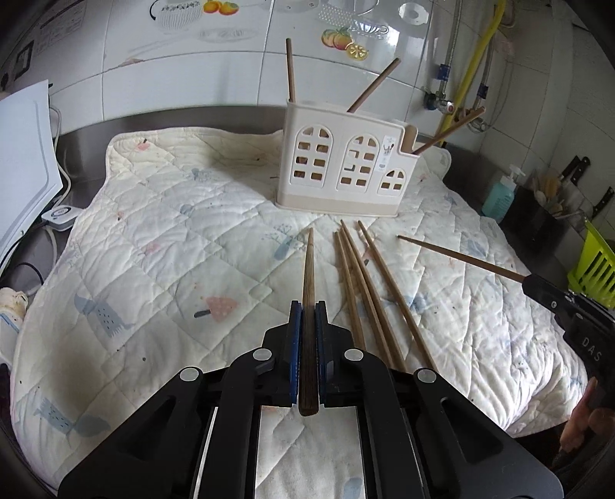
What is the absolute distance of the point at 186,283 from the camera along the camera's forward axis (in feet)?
0.649

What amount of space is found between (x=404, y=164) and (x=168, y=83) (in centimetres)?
43.4

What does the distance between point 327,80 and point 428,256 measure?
1.211 feet

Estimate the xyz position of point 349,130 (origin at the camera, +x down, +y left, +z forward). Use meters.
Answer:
(-0.139, -0.047, 0.254)

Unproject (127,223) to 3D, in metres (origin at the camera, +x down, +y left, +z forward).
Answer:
(-0.032, 0.237, 0.240)

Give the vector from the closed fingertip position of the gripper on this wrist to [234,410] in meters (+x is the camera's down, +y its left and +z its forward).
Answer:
(0.010, 0.020, -0.079)

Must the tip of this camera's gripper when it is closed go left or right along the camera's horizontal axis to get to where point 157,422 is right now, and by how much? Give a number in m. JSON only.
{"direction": "left", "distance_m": 0.045}

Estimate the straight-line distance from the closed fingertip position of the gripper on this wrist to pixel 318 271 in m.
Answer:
0.112

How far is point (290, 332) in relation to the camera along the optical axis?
93 mm

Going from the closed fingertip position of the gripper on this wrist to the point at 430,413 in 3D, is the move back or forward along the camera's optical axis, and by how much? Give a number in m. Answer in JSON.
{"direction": "back", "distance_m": 0.084}

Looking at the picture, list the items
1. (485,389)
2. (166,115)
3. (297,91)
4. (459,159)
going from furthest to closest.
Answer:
(459,159), (297,91), (166,115), (485,389)

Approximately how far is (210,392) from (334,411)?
0.114m

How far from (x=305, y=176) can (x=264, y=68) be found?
0.820ft

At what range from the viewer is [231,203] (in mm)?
308

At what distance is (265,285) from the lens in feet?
0.710

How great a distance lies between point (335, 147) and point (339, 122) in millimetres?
32

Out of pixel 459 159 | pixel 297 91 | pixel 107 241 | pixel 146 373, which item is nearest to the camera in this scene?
pixel 146 373

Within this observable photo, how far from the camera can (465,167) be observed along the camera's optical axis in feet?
1.830

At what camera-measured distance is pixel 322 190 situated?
308mm

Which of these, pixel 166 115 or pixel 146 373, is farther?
pixel 166 115

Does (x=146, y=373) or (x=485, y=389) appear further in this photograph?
(x=485, y=389)

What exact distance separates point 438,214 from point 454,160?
275mm

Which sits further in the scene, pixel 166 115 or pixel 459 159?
pixel 459 159

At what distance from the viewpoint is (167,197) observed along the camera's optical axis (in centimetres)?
29.7

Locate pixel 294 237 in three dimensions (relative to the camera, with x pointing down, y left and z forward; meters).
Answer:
(-0.012, 0.018, 0.276)

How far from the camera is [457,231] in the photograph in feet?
1.200

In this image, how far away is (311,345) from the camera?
10.0 centimetres
